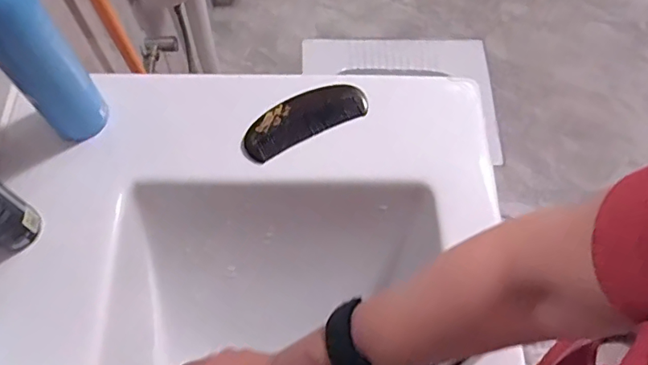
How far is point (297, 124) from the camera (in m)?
0.557
